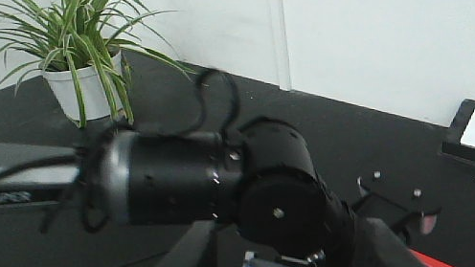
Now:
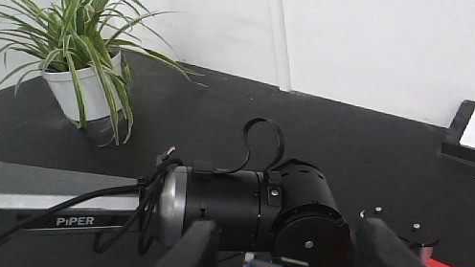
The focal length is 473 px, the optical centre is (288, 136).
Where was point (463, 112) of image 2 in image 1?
[464, 111]
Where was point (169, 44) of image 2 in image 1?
[170, 43]
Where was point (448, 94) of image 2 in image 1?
[449, 93]
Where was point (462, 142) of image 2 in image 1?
[462, 141]
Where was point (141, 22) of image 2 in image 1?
[141, 21]
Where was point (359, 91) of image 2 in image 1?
[359, 90]
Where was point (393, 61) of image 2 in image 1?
[393, 60]
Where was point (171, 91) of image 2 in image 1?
[172, 90]
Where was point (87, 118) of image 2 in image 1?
[87, 117]
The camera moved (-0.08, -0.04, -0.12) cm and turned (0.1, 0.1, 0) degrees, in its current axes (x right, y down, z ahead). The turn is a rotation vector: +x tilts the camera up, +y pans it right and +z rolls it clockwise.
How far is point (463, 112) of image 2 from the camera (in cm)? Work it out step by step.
In image 1: (464, 111)
Lens distortion: small
With the camera's turn undone = (464, 111) rotated by (-0.1, -0.1, 0) degrees = (463, 112)
Shift in x = 463 - 463 = 0 px, too small to triangulate
Depth by eye ≈ 84.0 cm
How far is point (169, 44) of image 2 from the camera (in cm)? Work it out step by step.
In image 1: (170, 43)
Lens distortion: small
With the camera's turn undone = (170, 43) rotated by (-0.1, -0.1, 0) degrees = (169, 44)
Shift in x = 169 - 169 = 0 px, too small to triangulate
Depth by eye ≈ 139.3 cm
